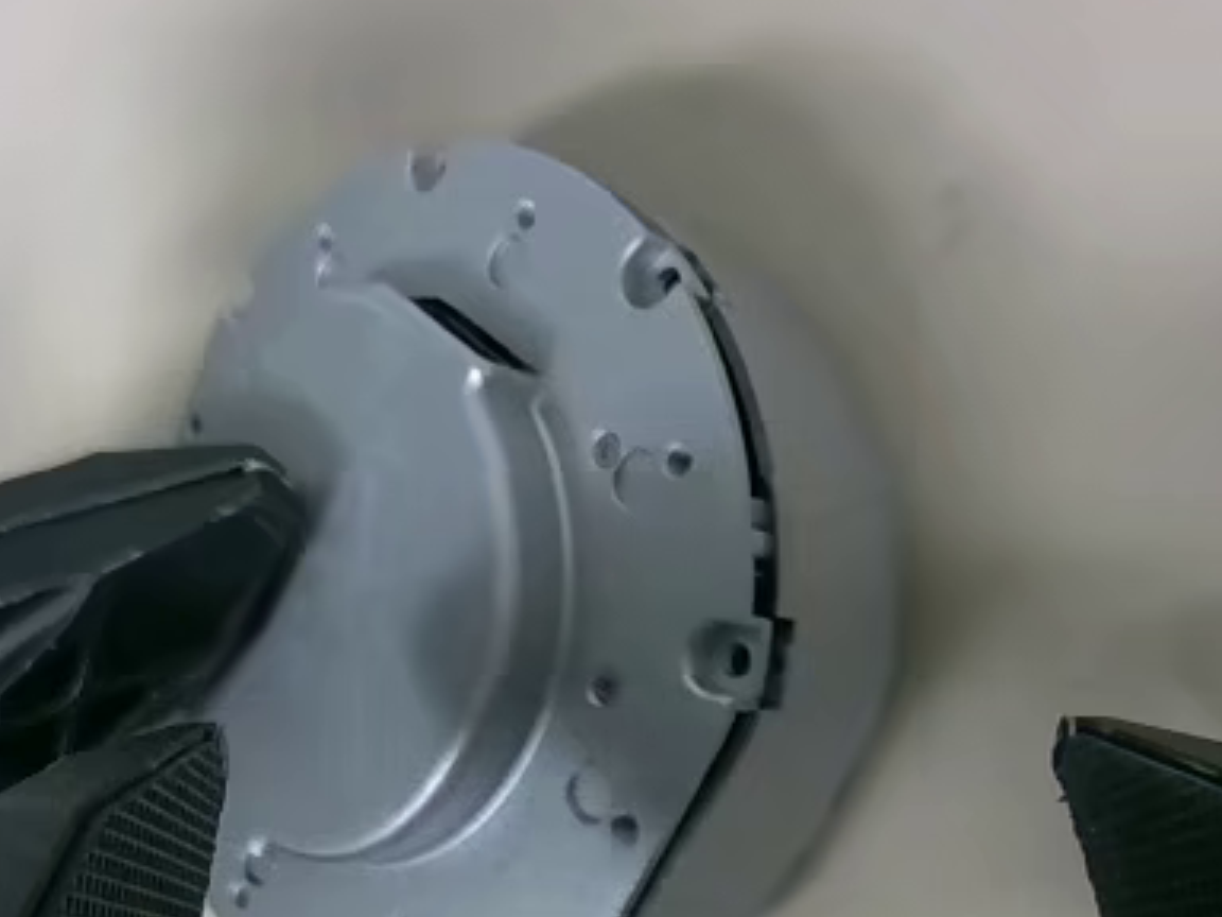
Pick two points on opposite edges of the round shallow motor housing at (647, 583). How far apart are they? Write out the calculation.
Real span ≈ 6.3 cm
Edges: (280, 601), (893, 571)
Span in the image = √((893 - 280)² + (601 - 571)²) = 614 px
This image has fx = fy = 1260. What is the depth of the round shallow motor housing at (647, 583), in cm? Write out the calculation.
Distance = focal length · real span / span in the image = 1260 · 6.3 / 614 = 12.9 cm
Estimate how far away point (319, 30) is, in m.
0.196
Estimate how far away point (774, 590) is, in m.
0.106
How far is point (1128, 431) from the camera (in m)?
0.115
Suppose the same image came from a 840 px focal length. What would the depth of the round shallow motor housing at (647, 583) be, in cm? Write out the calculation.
Distance = focal length · real span / span in the image = 840 · 6.3 / 614 = 8.6 cm
